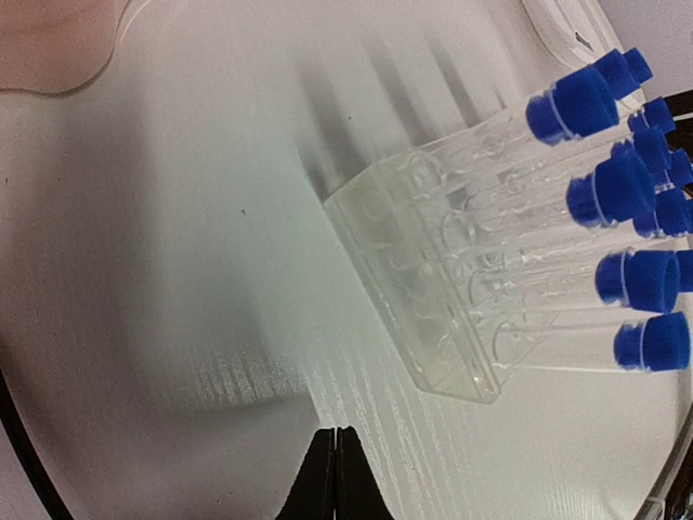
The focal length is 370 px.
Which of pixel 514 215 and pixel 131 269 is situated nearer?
pixel 131 269

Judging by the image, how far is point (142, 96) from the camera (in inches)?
4.04

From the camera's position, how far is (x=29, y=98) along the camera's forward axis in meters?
0.085

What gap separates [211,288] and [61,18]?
0.120m

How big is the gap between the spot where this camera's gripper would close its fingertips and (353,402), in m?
0.022

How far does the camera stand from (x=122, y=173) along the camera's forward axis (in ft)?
0.318

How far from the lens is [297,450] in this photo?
0.338 feet

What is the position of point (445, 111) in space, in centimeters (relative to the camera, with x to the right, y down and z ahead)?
(5.1, -6.6, 15.7)

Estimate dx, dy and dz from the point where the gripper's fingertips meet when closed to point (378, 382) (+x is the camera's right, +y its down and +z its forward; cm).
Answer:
(1.5, -0.9, 2.5)

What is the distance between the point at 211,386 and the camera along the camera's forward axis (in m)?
0.097

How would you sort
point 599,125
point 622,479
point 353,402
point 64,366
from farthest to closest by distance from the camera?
point 622,479 → point 353,402 → point 64,366 → point 599,125

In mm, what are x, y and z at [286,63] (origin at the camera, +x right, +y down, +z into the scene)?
(-19, -72, 127)

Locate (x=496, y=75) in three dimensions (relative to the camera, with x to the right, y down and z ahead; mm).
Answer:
(93, -104, 184)

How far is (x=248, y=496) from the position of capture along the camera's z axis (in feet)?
0.308

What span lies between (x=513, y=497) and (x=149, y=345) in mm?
170

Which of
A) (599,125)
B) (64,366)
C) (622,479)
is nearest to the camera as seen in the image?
(599,125)

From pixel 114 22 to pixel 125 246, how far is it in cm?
8.6

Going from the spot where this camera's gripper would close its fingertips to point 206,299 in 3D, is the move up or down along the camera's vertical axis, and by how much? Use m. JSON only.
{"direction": "up", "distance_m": 0.040}

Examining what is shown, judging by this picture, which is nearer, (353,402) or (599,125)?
(599,125)

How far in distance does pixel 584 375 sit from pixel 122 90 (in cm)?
25.6

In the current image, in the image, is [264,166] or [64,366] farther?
[264,166]

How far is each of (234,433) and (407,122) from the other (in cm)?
13.2

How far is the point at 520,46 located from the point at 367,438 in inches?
10.10

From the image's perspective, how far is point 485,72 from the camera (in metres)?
0.179

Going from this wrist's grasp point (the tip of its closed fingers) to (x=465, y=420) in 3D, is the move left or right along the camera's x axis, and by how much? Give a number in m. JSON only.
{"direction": "right", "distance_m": 0.052}

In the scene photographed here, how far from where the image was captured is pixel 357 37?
0.474 feet

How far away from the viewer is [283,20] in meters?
0.131
